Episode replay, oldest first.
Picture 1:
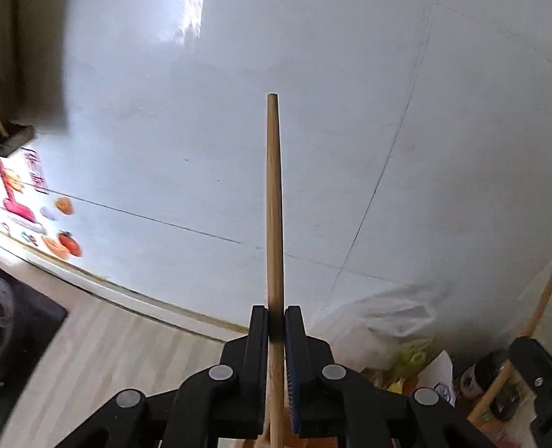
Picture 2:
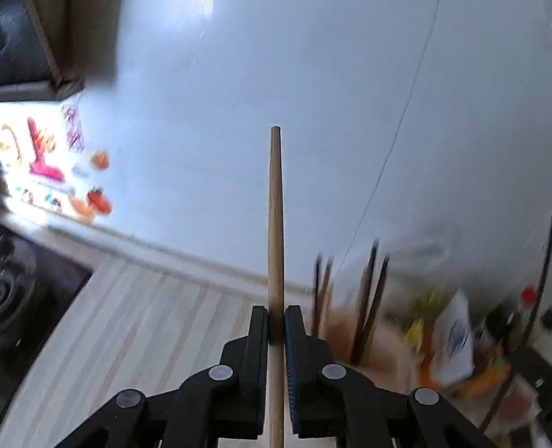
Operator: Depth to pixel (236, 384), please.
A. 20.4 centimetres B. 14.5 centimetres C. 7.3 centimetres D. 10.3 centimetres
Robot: C
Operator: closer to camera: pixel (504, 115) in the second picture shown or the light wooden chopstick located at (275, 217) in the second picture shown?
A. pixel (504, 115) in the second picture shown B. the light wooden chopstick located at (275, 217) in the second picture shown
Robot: B
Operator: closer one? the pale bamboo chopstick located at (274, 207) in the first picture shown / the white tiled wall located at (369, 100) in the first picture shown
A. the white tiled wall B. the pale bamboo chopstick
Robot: B
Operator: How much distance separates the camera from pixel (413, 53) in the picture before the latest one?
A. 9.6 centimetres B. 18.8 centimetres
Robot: B
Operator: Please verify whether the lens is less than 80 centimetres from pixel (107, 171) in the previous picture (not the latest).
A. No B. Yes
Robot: B
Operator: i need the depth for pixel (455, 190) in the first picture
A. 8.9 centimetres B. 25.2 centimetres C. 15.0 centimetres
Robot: B
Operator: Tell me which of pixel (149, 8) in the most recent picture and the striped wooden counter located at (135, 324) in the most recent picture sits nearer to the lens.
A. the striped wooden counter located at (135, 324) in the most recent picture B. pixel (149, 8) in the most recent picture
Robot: B
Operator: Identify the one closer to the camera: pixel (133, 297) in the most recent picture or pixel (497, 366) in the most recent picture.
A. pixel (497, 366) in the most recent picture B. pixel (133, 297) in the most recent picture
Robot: A
